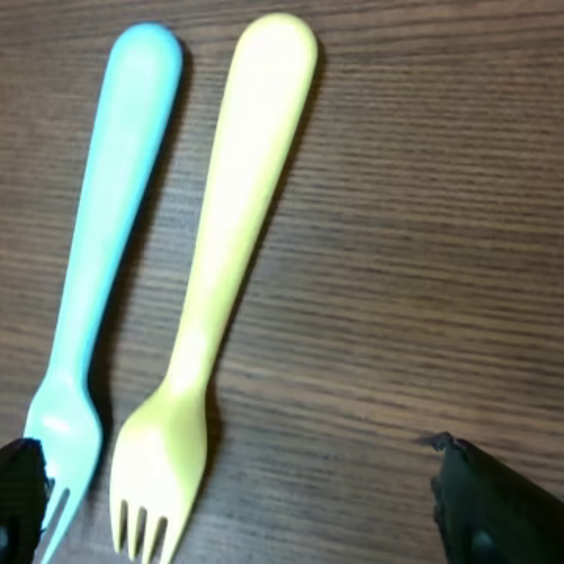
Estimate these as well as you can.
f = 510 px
Operator: In terms of the image's left and right, which way does the light blue handle @ <144, 60> go to reach the yellow handle @ <273, 61>?
Robot: Right
Operator: Would going 0.05 m forward take the gripper's fingertips beyond the light blue handle @ <144, 60>?
Robot: No
Operator: Quick question: up or down in the image to get the gripper away from the yellow handle @ <273, 61>?
Robot: Down
